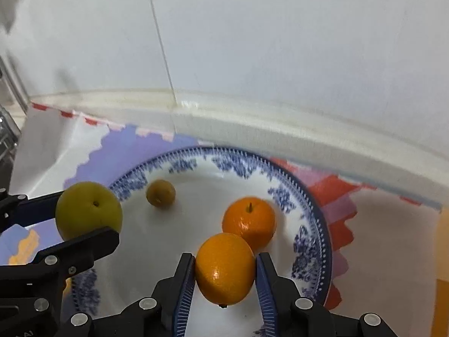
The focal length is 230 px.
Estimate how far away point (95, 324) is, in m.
0.063
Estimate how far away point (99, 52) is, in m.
0.226
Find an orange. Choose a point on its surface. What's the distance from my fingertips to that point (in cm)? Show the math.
Where the fingertips would meet: at (227, 260), depth ≈ 12.9 cm
Orange: at (224, 268), depth ≈ 10.5 cm
Ahead = object depth − fingertip depth = 10.5 − 12.9 = -2.4 cm
Right of the fingertips ≈ -0.1 cm
Down from the fingertips ≈ -0.3 cm
Straight-line distance = √(ahead² + right² + down²) = √((-2.4)² + (-0.1)² + (-0.3)²) = 2.4 cm
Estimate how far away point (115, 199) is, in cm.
14.7
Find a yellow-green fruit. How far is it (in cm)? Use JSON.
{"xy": [87, 206], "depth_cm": 12.9}
